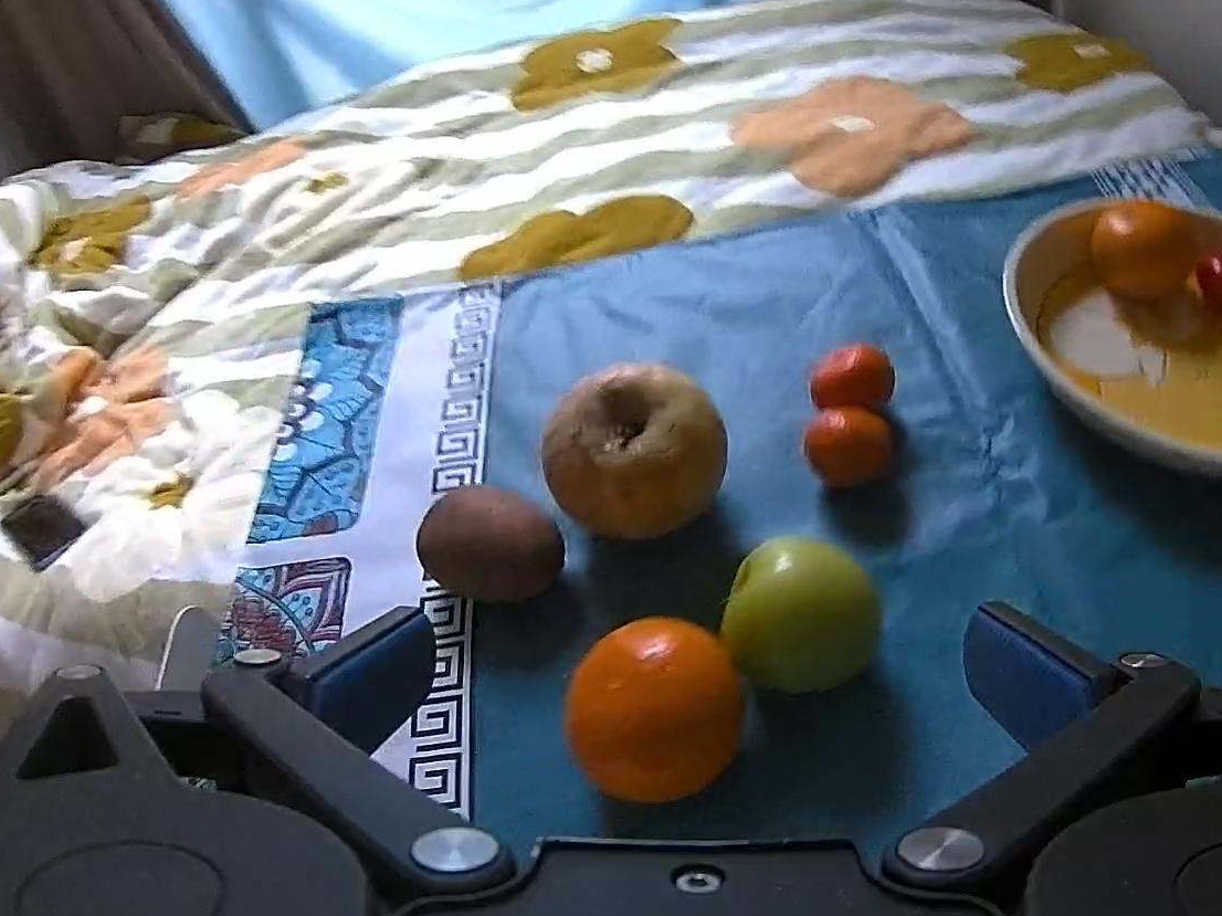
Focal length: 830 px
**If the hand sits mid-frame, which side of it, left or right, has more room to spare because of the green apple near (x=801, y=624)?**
left

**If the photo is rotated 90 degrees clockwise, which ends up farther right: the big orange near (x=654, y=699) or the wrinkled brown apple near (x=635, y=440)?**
the wrinkled brown apple

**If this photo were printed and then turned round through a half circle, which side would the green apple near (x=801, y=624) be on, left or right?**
left

